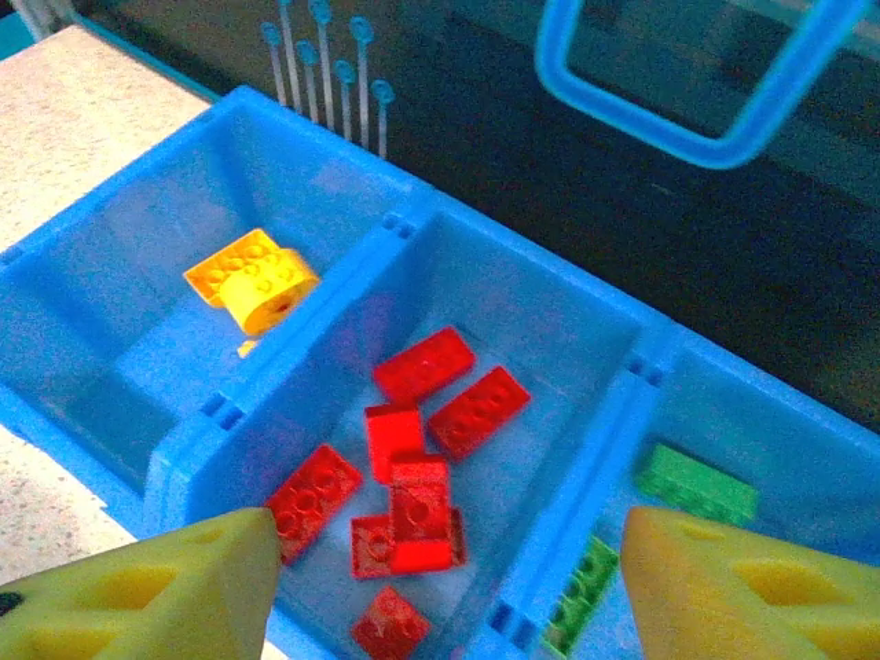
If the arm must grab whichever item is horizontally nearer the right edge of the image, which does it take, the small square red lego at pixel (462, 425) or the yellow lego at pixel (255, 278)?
the small square red lego
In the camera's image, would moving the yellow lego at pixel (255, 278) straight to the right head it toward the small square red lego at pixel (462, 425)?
yes
